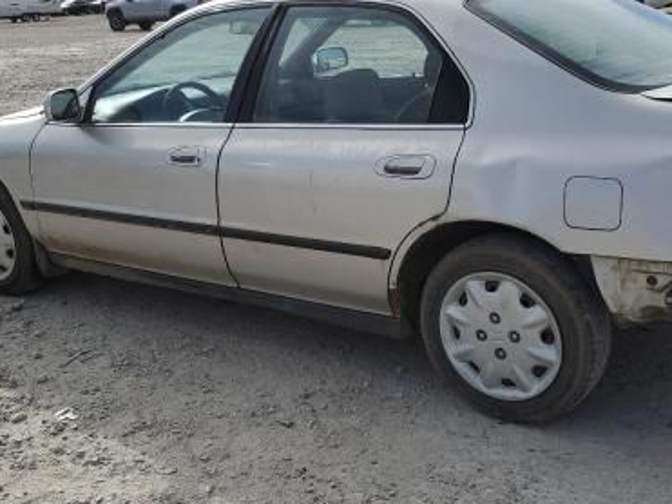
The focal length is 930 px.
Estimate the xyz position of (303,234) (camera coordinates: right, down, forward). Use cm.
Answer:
(-13, -7, 360)

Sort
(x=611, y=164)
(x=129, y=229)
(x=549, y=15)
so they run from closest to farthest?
1. (x=611, y=164)
2. (x=549, y=15)
3. (x=129, y=229)

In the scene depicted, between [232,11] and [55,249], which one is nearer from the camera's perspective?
[232,11]

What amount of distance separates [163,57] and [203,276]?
1050 millimetres

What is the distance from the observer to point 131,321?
462 centimetres

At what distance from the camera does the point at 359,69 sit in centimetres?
374

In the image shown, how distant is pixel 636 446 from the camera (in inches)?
125

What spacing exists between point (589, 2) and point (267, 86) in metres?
1.38

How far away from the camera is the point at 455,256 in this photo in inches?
128

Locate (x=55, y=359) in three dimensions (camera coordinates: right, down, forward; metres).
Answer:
(-1.26, 0.48, 4.25)

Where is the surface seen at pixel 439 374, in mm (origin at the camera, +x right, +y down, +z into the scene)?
(397, 470, 3555)

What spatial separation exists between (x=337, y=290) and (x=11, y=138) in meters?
2.08

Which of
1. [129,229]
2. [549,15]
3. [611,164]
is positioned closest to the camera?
[611,164]

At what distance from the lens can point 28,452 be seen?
3.46 meters

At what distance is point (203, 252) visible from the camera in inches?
157

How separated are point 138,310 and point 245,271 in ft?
3.59

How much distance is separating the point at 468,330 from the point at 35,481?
159cm

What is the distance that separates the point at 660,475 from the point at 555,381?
45 centimetres

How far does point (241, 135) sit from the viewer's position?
3788 mm

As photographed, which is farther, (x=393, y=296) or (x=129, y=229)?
(x=129, y=229)

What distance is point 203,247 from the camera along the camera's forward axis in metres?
3.98

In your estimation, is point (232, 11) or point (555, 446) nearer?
point (555, 446)

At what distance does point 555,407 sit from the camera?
321 centimetres
